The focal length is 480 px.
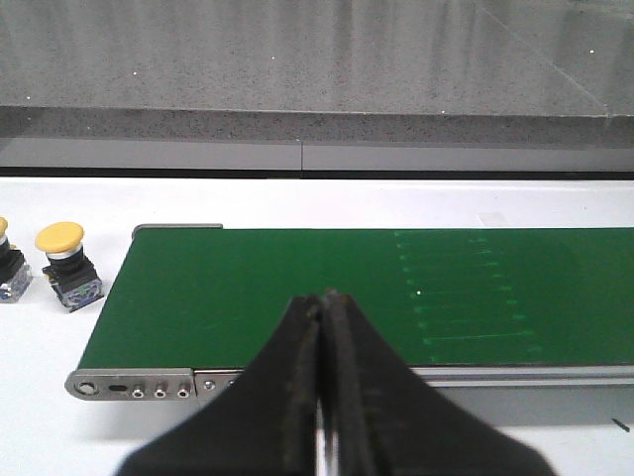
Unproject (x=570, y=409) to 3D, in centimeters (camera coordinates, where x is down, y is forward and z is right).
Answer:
(14.9, 37.8, 19.5)

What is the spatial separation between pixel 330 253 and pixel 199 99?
0.298 meters

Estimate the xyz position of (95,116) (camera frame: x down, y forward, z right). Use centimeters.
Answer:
(-11.8, 58.1, -26.4)

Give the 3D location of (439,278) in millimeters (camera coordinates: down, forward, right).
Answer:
(50, 395, 99)

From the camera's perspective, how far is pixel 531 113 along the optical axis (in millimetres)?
594

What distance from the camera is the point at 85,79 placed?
63.9 cm

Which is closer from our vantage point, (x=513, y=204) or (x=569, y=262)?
(x=569, y=262)

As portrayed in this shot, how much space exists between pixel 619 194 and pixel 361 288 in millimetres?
441

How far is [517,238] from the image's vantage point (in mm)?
441

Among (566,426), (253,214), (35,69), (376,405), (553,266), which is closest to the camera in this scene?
(376,405)

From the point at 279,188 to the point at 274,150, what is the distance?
0.164ft

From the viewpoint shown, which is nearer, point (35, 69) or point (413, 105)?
point (413, 105)

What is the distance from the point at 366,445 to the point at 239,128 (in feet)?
1.826

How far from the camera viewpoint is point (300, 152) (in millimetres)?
626

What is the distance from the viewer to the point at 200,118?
58.5 centimetres

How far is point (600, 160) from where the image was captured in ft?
2.108

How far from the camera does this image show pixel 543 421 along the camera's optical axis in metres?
0.370

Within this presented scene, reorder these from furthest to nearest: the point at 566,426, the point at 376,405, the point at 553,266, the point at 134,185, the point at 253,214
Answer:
the point at 134,185
the point at 253,214
the point at 553,266
the point at 566,426
the point at 376,405

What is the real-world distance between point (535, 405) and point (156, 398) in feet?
0.930

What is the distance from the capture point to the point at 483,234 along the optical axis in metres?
0.444

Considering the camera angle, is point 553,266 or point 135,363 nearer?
point 135,363

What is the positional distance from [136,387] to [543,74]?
26.28 inches

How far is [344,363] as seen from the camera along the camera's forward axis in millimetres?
86
